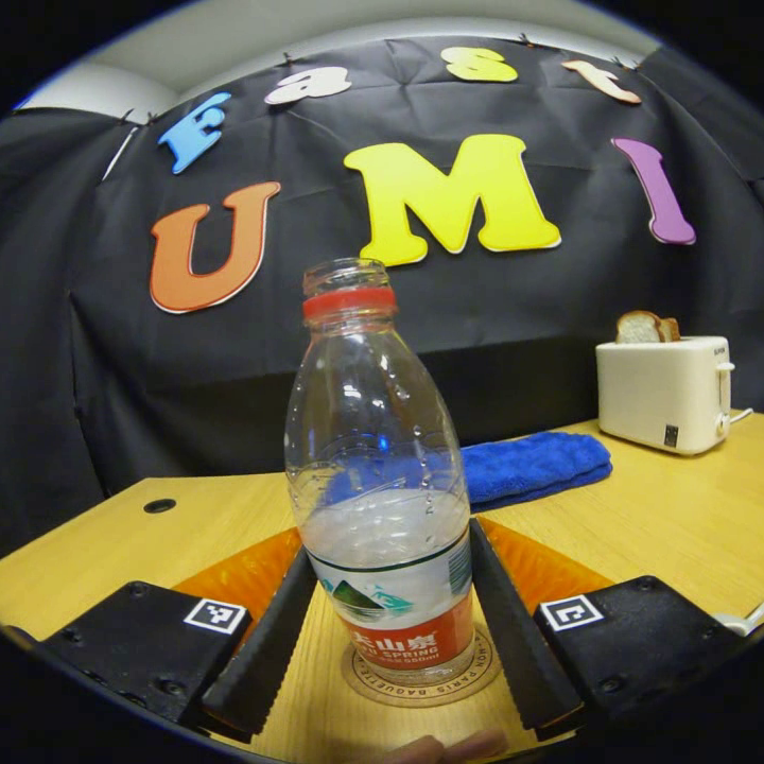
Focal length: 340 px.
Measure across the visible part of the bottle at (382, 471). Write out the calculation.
Actual size ≈ 5.7 cm
Edges: (288, 489), (460, 458)
Size in pixels = √((460 - 288)² + (489 - 458)²) = 175 px
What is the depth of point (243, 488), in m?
0.419
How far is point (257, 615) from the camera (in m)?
0.070
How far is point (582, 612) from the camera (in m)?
0.060
